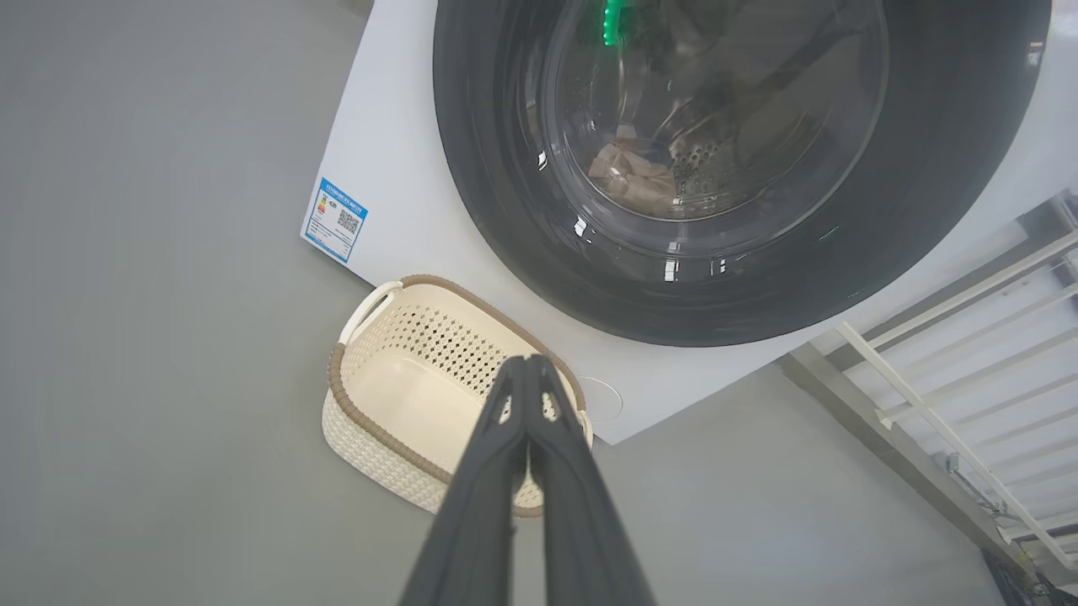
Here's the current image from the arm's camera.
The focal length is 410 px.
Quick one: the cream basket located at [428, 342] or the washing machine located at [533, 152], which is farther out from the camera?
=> cream basket
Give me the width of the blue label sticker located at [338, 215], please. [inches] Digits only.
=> 2.8
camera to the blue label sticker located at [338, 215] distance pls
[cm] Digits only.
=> 52.9
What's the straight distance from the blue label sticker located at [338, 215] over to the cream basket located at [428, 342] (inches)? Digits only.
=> 7.9
